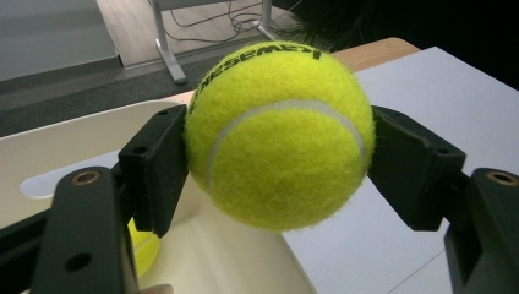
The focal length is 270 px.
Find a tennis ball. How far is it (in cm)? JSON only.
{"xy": [279, 134], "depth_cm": 6.2}
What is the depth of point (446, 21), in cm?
117.5
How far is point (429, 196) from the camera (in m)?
0.077
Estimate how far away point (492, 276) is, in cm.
5.4
